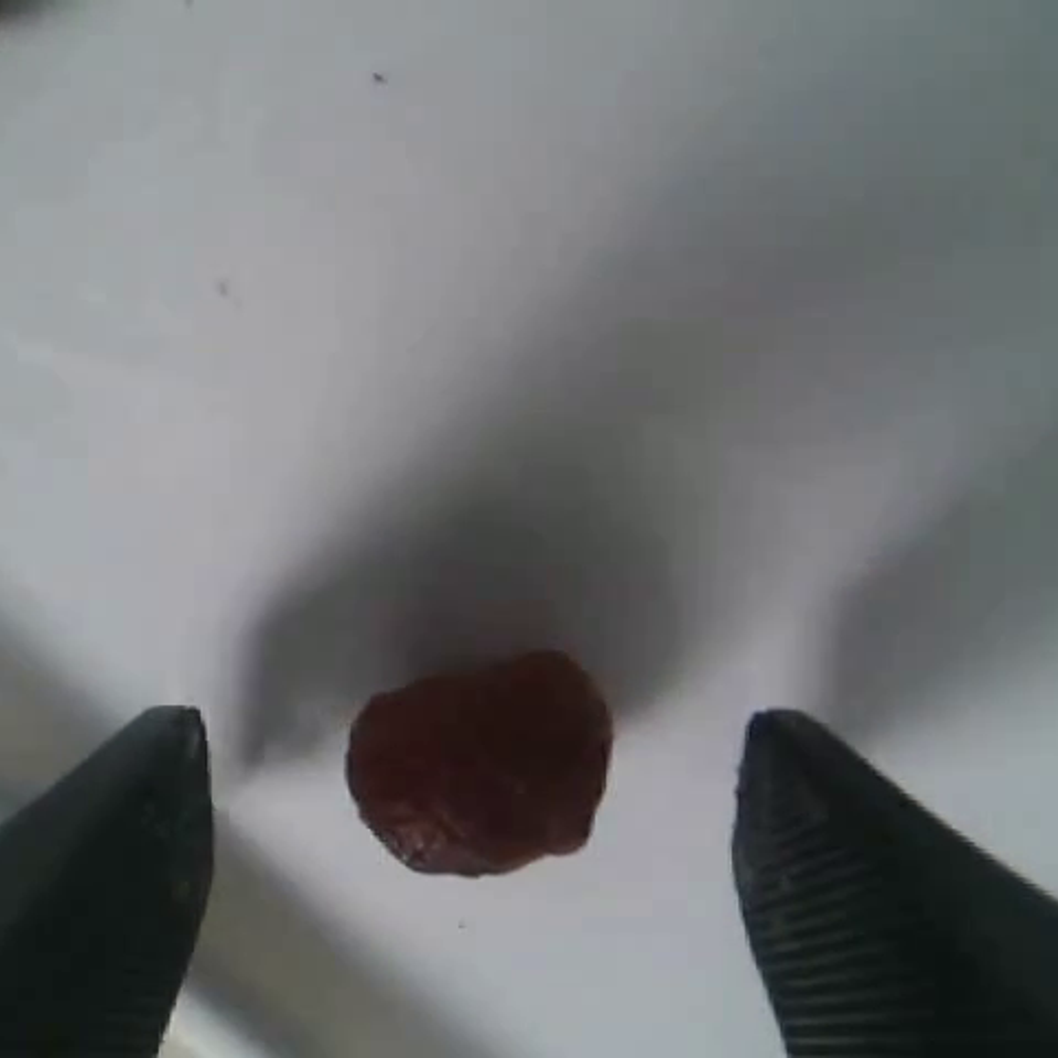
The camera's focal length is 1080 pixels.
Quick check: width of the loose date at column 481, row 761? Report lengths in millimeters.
Something like 29 millimeters.
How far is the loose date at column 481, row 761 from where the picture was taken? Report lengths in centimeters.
Around 11.0 centimeters.
